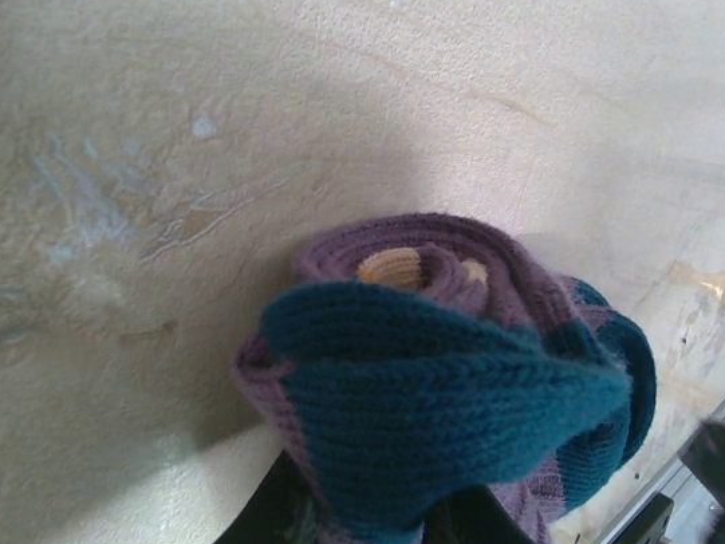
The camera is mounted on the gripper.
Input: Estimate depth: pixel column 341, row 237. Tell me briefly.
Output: Roughly 9.8 centimetres from the viewpoint.
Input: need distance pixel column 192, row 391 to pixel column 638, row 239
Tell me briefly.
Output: About 18.1 centimetres, straight-line.
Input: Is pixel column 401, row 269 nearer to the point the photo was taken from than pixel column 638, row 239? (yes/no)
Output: Yes
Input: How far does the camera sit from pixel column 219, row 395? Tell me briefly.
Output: Looks like 9.5 centimetres.
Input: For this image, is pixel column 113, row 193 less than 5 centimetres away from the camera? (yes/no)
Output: No
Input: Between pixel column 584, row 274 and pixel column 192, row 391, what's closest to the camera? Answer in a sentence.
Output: The nearer one is pixel column 192, row 391.
